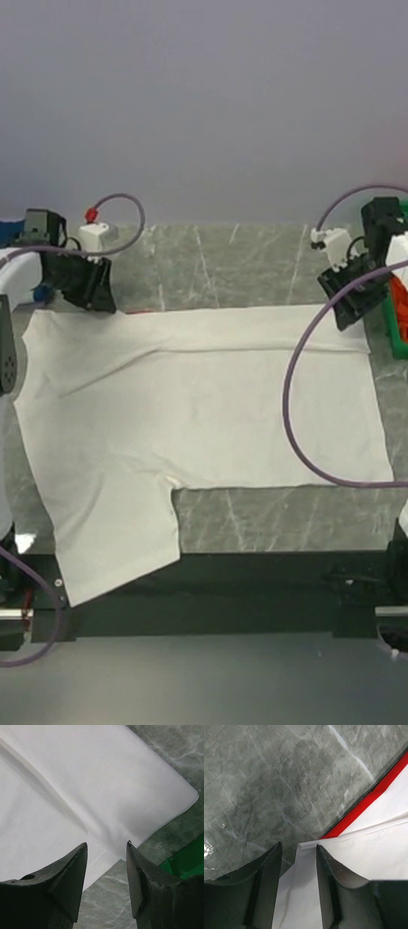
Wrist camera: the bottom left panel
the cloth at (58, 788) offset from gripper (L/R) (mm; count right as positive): -56
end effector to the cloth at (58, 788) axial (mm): 69
